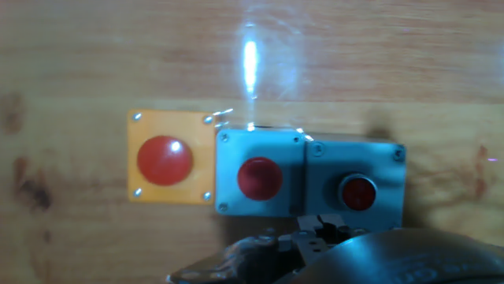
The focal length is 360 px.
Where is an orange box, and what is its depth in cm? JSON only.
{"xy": [186, 125], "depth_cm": 29.1}
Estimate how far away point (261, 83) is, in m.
0.351
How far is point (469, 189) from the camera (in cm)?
35.8
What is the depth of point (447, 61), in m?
0.346
